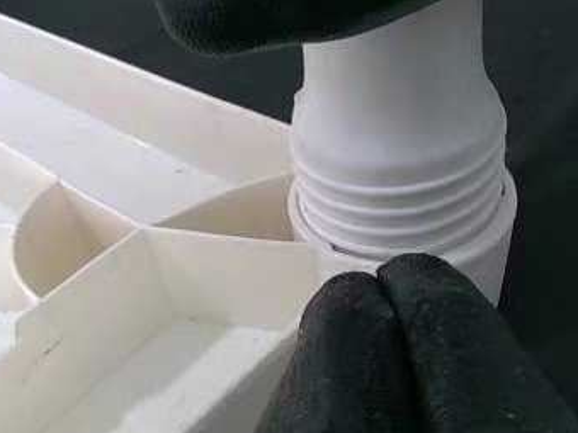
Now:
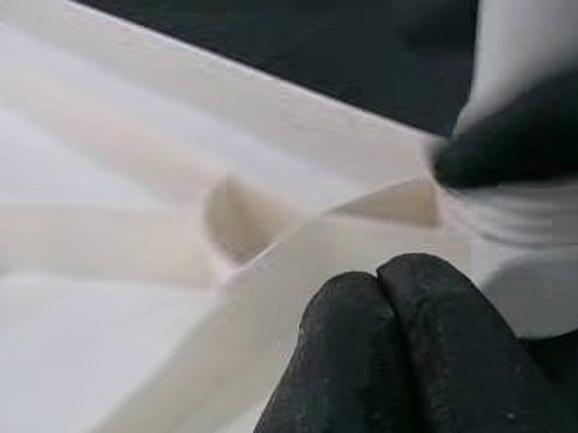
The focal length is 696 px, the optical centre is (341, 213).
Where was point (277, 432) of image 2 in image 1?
on the gripper
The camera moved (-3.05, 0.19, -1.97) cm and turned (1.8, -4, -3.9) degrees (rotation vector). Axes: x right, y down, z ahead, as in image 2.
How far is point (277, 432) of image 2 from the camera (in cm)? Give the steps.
In image 1: it moves with the camera, so can't triangulate
Estimated depth ≈ 6.6 cm
